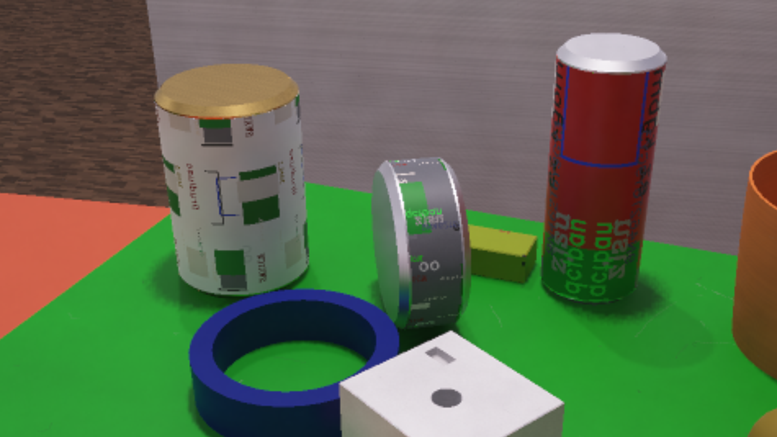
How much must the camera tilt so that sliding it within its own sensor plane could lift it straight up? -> About 27 deg
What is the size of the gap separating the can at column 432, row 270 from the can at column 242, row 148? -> About 4 centimetres
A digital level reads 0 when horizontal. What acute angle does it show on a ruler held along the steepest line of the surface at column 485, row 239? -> About 1 deg
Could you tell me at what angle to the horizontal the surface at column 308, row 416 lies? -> About 90 deg
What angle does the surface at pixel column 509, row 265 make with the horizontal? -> About 90 deg
